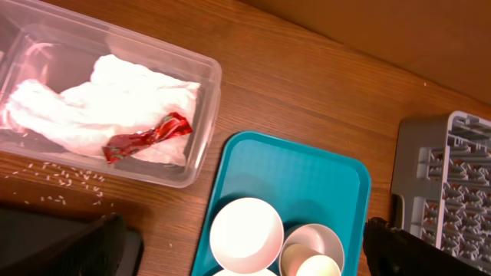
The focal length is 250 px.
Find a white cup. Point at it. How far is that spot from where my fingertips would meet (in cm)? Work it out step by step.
Where the fingertips would meet: pixel (243, 227), depth: about 9.5 cm
White cup: pixel (246, 231), depth: about 41.9 cm
Forward = object depth - fingertip depth = 41.9 - 9.5 = 32.4 cm
Right of the fingertips: about 0.1 cm
Down from the fingertips: about 12.2 cm
Distance = sqrt(forward^2 + right^2 + down^2) = sqrt(32.4^2 + 0.1^2 + 12.2^2) = 34.6 cm
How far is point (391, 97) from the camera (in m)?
0.54
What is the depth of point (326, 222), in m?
0.48
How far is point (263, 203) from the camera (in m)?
0.41
